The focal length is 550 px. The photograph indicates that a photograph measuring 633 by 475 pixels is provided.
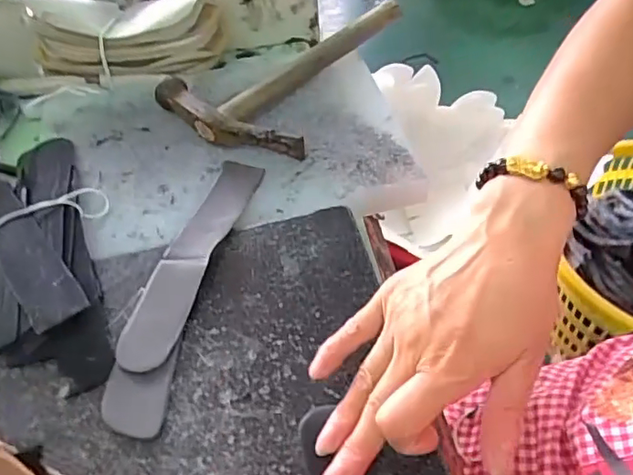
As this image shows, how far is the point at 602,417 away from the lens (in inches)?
13.53

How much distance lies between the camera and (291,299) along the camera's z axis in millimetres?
358

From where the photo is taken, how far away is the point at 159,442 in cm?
30.4

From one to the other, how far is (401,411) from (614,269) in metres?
0.852

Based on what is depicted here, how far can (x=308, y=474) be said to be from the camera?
0.946ft

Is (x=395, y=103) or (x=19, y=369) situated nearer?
(x=19, y=369)

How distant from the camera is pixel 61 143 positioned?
1.520ft

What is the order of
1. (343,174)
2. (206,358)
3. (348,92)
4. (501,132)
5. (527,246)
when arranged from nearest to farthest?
(527,246)
(206,358)
(343,174)
(348,92)
(501,132)

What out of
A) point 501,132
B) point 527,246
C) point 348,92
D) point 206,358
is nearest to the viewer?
point 527,246

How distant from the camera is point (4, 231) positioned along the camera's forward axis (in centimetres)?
39.4

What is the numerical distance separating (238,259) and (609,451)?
261 mm

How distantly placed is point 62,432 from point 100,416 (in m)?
0.022

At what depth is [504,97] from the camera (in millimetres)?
1782

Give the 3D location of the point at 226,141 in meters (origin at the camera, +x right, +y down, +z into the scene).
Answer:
(-0.072, -0.077, 0.443)

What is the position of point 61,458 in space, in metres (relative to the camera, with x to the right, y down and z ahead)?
(-0.140, 0.121, 0.303)

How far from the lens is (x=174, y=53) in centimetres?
50.7

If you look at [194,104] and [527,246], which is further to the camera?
[194,104]

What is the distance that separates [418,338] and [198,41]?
367mm

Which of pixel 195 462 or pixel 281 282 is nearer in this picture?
pixel 195 462

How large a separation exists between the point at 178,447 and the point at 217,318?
3.21 inches

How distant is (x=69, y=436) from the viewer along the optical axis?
31.0cm

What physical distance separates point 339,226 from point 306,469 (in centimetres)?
16.8

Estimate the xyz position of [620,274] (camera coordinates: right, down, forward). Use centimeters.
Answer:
(53.6, 6.5, 96.0)
